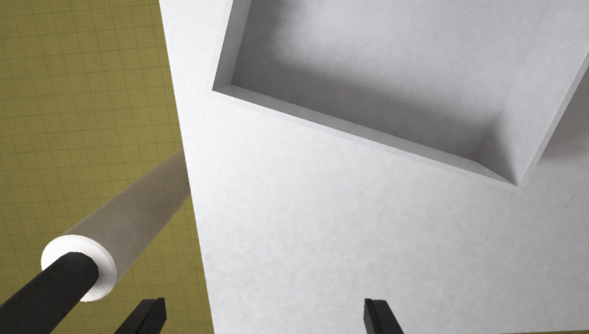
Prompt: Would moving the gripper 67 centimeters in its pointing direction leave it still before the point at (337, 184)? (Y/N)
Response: N

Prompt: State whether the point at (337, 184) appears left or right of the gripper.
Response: right

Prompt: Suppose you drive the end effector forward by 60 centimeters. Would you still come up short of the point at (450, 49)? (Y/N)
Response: N

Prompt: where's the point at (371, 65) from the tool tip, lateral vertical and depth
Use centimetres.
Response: 8.6 centimeters right, 7.2 centimeters up and 28.5 centimeters forward, gripper frame.

